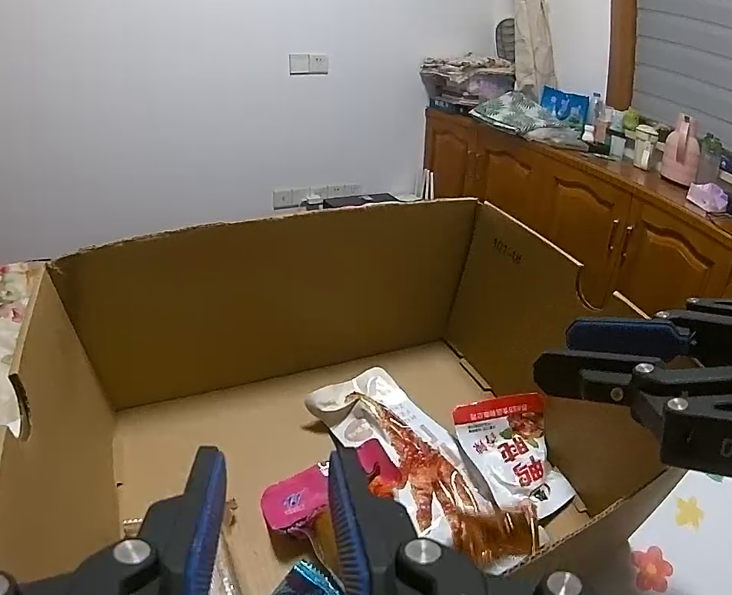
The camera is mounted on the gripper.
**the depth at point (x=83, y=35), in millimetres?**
Its depth is about 1336 millimetres.

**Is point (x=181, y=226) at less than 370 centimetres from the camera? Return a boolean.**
true

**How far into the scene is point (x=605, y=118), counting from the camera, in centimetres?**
160.1 centimetres, roughly.

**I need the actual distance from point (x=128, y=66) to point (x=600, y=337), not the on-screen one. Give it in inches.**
They're about 73.2 inches apart.

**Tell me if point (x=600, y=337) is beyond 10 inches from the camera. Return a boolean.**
false

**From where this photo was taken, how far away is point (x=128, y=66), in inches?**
Approximately 58.5 inches.

